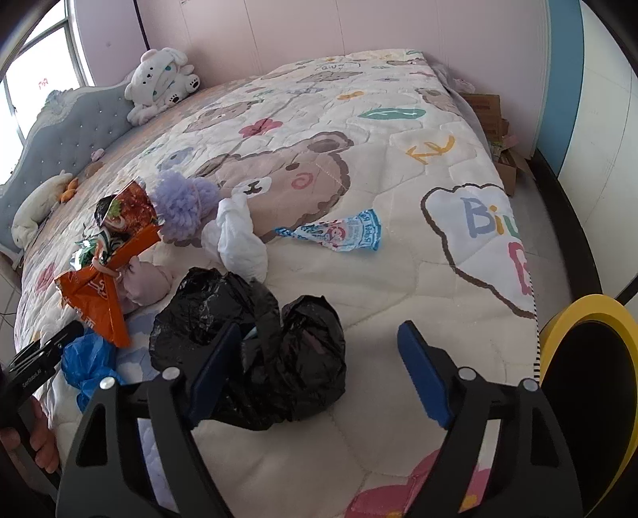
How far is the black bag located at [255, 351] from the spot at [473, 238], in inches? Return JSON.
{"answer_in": 6.5}
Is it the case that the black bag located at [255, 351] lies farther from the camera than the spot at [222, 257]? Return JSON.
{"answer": false}
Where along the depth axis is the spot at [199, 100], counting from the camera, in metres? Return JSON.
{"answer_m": 1.150}
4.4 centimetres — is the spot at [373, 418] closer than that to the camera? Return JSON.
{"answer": false}
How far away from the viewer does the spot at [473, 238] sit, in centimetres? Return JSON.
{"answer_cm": 15.9}
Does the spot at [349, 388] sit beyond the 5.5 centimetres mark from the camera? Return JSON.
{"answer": true}
